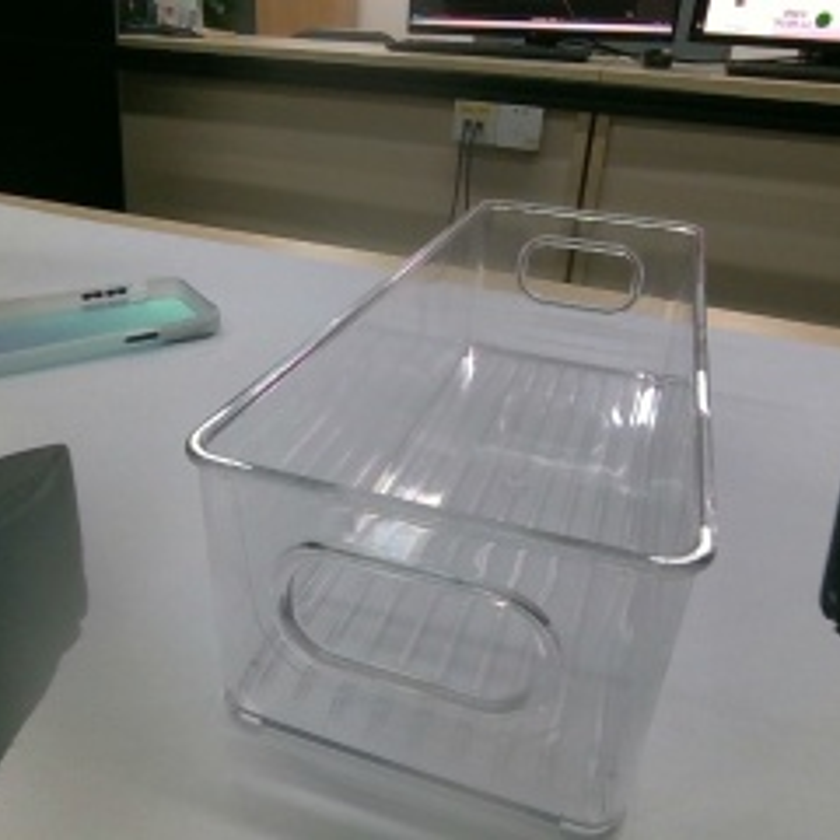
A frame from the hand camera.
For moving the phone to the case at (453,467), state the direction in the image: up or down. down
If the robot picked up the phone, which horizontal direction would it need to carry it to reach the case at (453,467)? right
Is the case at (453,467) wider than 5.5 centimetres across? yes
